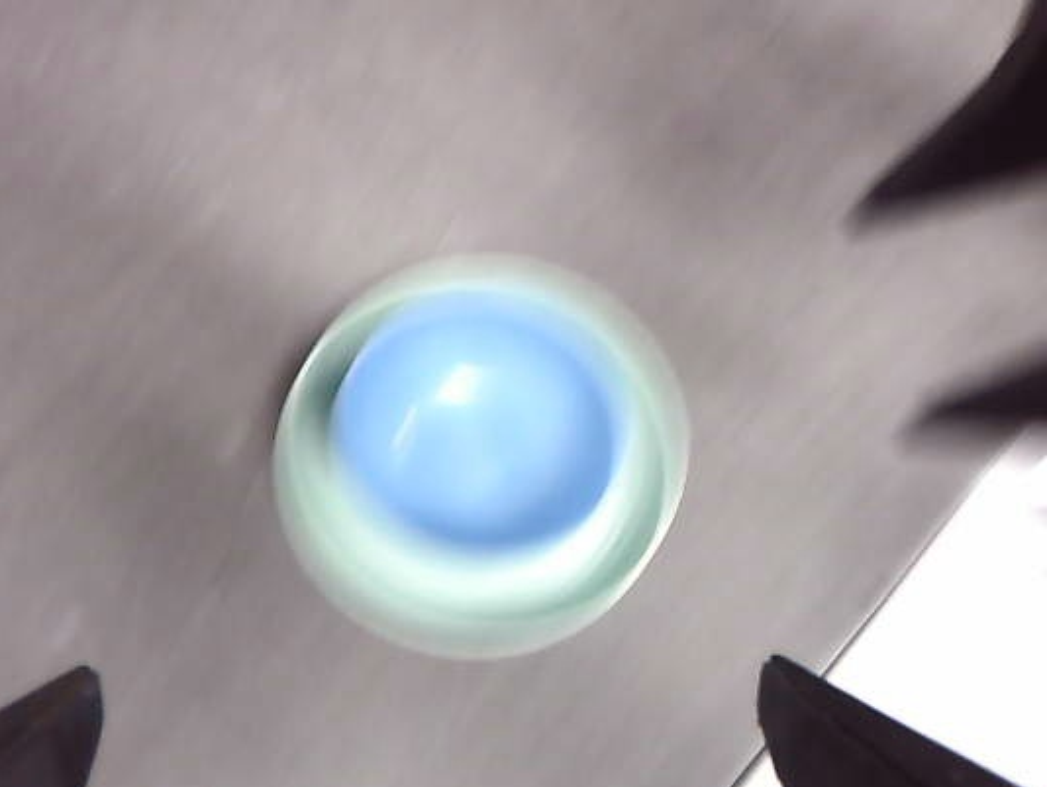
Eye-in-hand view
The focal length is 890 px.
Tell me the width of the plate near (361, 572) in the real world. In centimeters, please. 20.1cm
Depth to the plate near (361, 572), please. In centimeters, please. 45.1cm
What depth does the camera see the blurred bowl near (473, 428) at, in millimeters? 473mm
